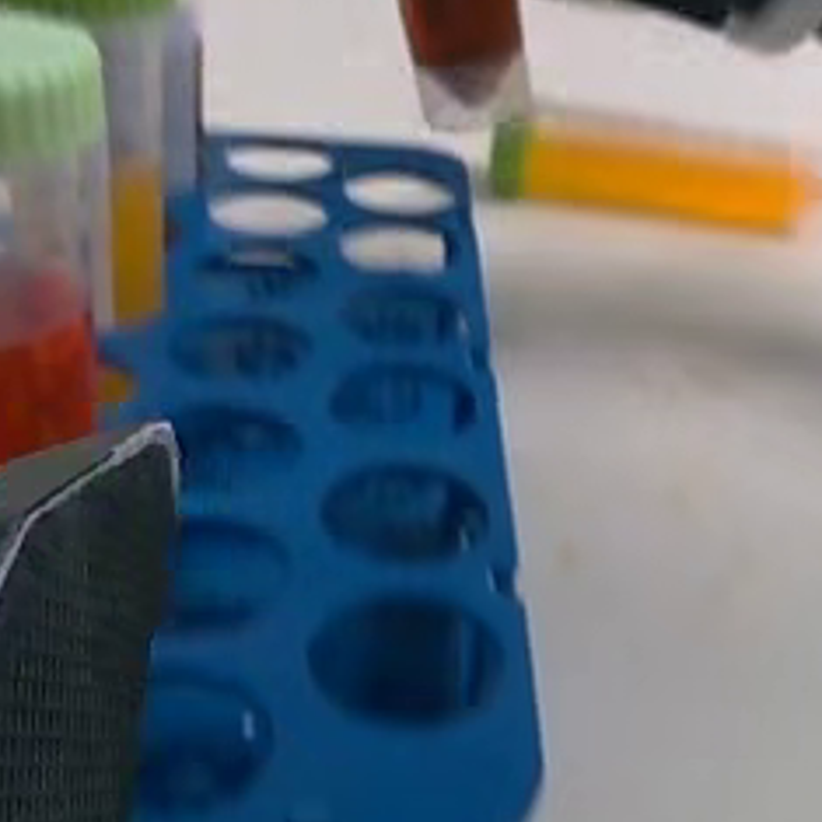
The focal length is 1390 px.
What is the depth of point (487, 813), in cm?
17.0
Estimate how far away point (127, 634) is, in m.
0.090
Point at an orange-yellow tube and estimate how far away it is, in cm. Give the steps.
Position in the image: (599, 162)
Opposite edges: (654, 215), (666, 129)
Apparent size = √((666 - 654)² + (215 - 129)²) = 87 px
Physical size ≈ 2.9 cm
Depth = focal length · physical size / apparent size = 1390 · 2.9 / 87 = 46.3 cm
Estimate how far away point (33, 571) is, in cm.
7.5
